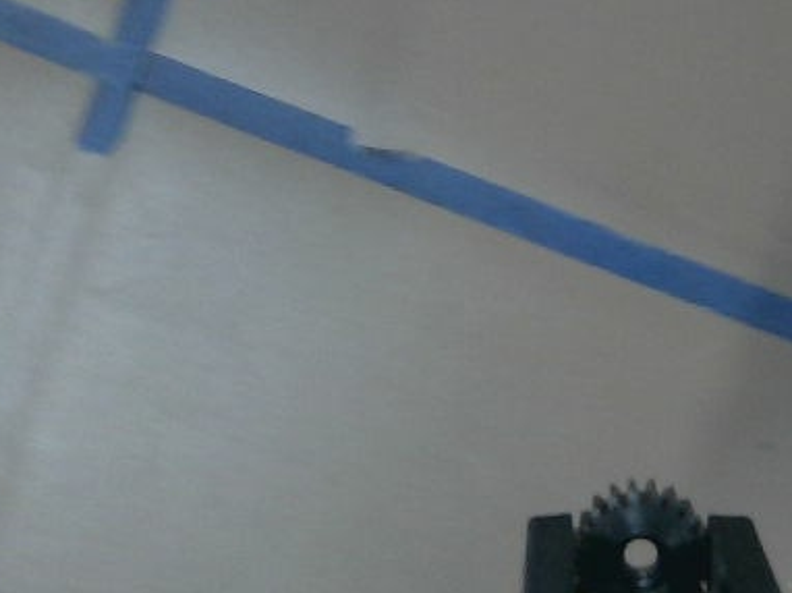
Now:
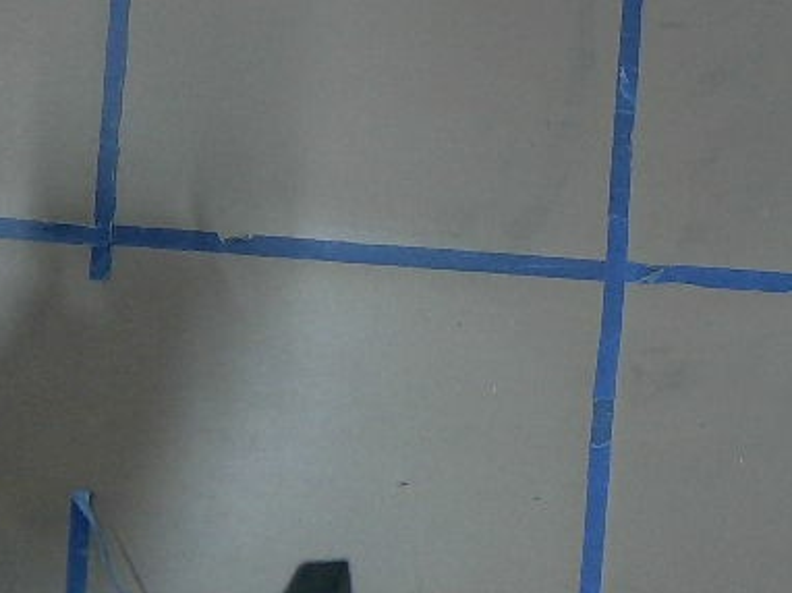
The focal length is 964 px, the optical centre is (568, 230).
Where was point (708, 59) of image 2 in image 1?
out of view
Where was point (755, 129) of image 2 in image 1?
out of view
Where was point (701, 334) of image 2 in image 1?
out of view
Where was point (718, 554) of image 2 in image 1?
out of view
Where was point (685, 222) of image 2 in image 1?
out of view
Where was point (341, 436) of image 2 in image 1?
hidden
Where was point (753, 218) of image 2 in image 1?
out of view
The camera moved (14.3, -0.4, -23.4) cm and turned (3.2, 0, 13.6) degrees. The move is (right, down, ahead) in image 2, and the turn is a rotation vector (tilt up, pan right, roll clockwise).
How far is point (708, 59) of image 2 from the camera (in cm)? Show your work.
Same point in image 1: out of view, so can't triangulate
Depth ≈ 46.3 cm
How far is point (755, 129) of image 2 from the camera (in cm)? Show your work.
Same point in image 1: out of view, so can't triangulate
Depth ≈ 46.4 cm
